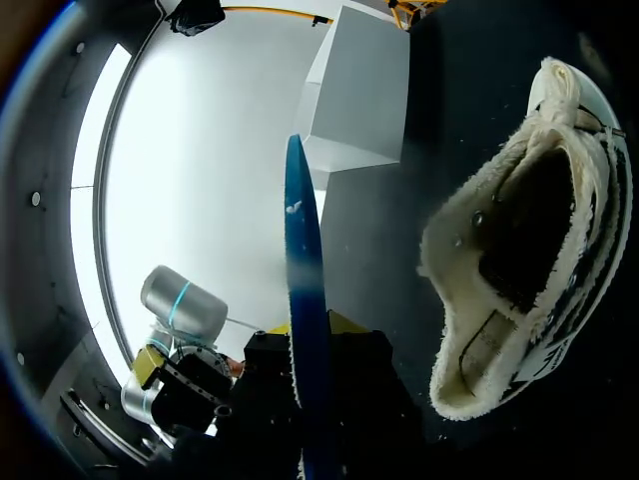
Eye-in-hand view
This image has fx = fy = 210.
Let me know the depth of the spot at (243, 232). Answer in cm.
Answer:
About 136.1 centimetres
So how far away from us is the spot at (465, 347) in this picture? Answer in cm.
Answer:
About 12.9 centimetres
What's the extra depth of the spot at (377, 246) beyond the spot at (444, 334)? Answer in cm.
Answer:
About 21.4 centimetres
What's the length of the vector from the spot at (444, 334) to the spot at (279, 106)? Answer in cm.
Answer:
About 153.2 centimetres
What distance is the spot at (279, 106) from the camera at? Answer in cm.
Answer:
About 123.9 centimetres
Less than 300 centimetres between the lens and the spot at (212, 228)?
Answer:
Yes
What's the depth to the spot at (222, 89)? Answer in cm.
Answer:
About 109.3 centimetres
